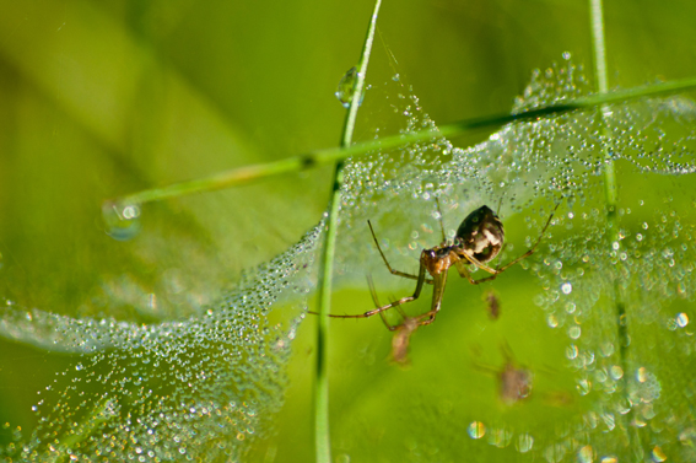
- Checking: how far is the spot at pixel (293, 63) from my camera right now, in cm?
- 3.4 centimeters
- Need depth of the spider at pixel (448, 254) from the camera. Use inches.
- 1.4 inches
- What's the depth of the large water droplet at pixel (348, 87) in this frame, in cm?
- 2.9 centimeters
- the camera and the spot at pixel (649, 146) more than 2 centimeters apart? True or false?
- true
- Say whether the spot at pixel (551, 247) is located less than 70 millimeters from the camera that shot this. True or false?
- true
